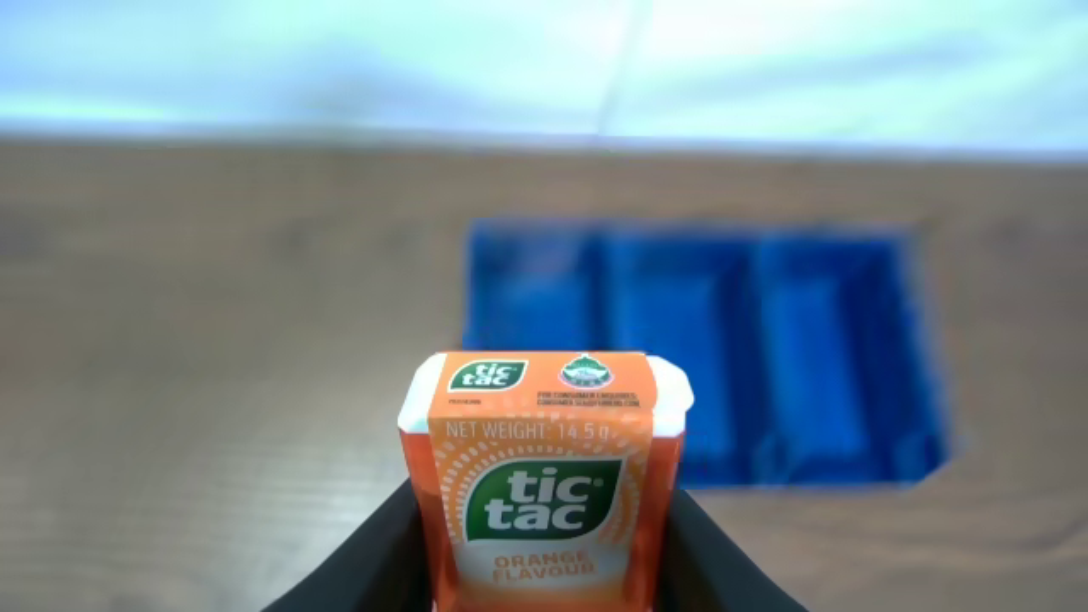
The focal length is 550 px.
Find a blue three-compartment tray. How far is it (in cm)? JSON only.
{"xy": [772, 308], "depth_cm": 35.8}
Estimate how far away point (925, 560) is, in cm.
39.5
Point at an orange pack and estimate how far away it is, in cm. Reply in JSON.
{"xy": [541, 432], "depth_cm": 6.8}
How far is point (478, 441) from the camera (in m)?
0.069
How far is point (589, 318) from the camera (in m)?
0.419
